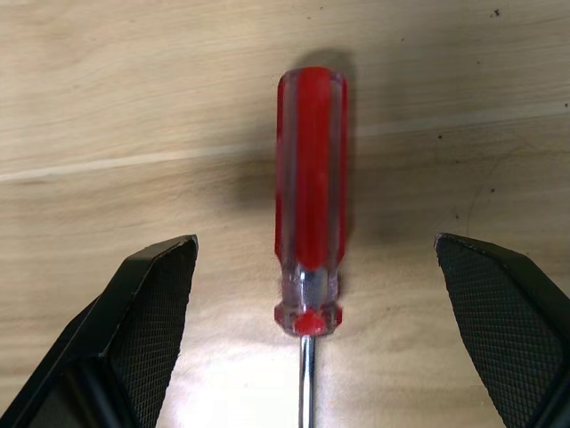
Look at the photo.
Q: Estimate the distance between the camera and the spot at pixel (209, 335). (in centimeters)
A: 13.5 centimeters
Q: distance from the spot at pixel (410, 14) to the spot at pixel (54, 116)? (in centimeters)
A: 14.3 centimeters
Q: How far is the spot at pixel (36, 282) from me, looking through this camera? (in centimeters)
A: 14.2 centimeters
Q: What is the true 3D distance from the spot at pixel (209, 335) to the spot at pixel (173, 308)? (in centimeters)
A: 5.6 centimeters
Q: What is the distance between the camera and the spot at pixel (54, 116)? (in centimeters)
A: 13.9 centimeters
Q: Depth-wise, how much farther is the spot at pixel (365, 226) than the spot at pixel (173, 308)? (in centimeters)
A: 4.5 centimeters
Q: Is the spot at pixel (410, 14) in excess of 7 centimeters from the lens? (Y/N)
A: Y
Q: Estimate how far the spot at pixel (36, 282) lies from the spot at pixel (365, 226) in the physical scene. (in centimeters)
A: 13.4 centimeters
